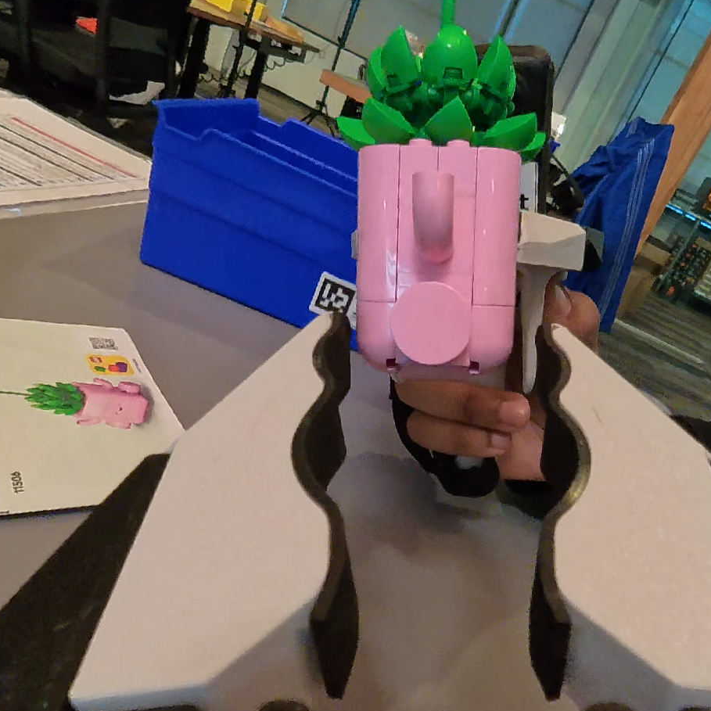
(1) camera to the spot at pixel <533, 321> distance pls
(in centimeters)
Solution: I'd estimate 19.7 cm.
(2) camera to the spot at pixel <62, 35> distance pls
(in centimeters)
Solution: I'd estimate 228.6 cm.
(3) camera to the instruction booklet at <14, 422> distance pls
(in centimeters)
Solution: I'd estimate 26.5 cm.
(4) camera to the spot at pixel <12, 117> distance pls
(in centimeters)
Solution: I'd estimate 62.0 cm.
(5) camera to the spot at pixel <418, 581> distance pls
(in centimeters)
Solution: I'd estimate 26.5 cm.
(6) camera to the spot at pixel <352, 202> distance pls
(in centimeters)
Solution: I'd estimate 40.2 cm.
